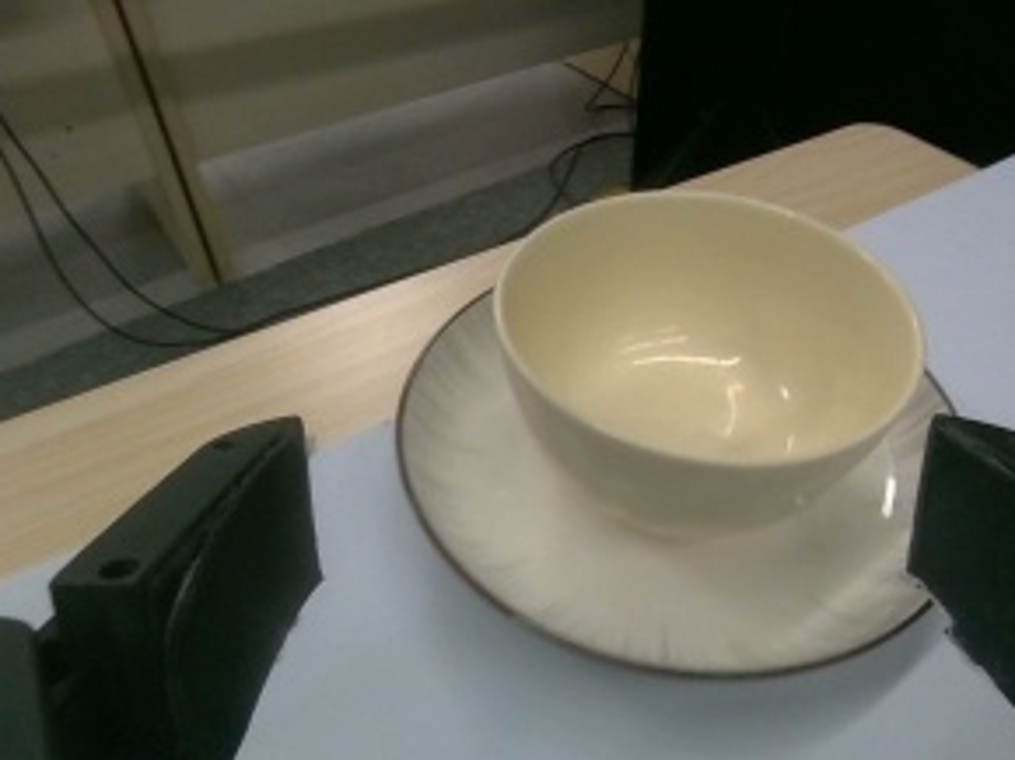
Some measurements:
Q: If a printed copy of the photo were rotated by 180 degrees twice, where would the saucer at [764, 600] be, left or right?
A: right
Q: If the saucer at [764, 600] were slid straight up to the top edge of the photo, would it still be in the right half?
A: yes
